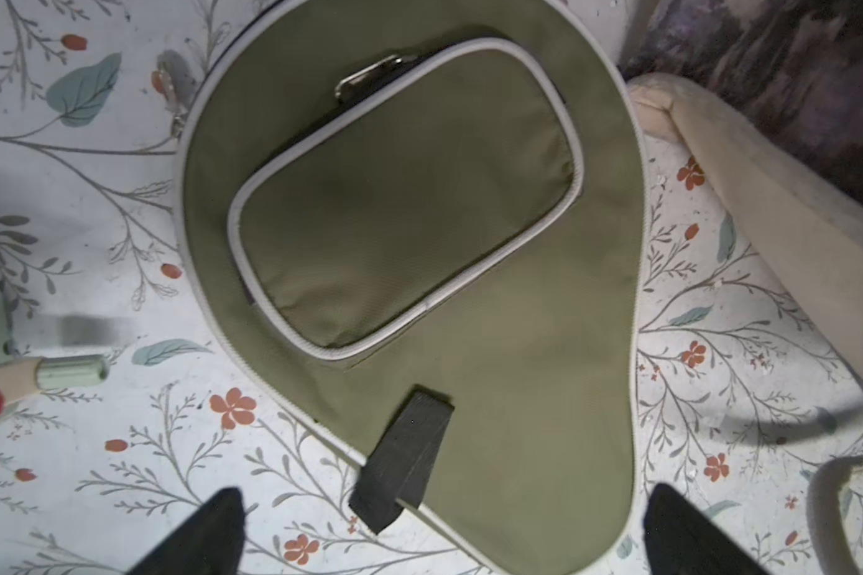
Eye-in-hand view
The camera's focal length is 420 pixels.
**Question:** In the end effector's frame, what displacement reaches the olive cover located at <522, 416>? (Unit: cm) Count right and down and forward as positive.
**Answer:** (+4.0, +6.6, +9.2)

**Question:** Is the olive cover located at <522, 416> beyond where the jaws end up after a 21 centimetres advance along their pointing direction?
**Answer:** no

